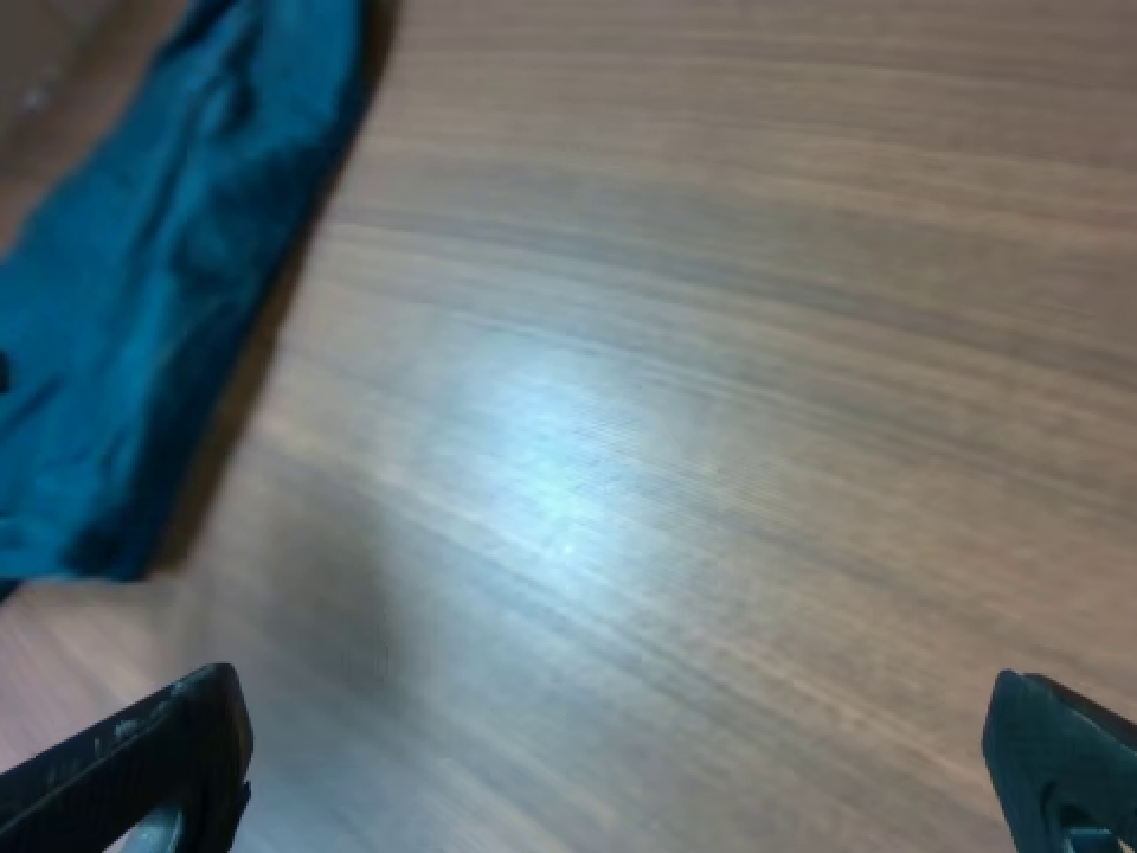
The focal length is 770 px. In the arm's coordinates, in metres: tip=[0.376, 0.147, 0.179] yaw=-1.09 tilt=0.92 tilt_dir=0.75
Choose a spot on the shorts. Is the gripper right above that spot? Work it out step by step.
Shorts: at (145, 309)
Where the gripper would land: (819, 760)
Offset right in the image ~ -0.338 m
Offset up in the image ~ 0.227 m
Image right, in the arm's axes = (cos(yaw), sin(yaw)) = (cos(-1.09), sin(-1.09)) = (0.462, -0.887)
Image up, in the arm's axes = (-sin(yaw), cos(yaw)) = (0.887, 0.462)
Move = offset right * image right + offset up * image up = -0.338 * (0.462, -0.887) + 0.227 * (0.887, 0.462) = (0.045, 0.405) m
Goal = tip + move = (0.376, 0.147) + (0.045, 0.405) = (0.421, 0.552) m
Length of the move = sqrt(0.045**2 + 0.405**2) = 0.407 m
Lined up (within 0.02 m)? 0.407 >= 0.02, so no
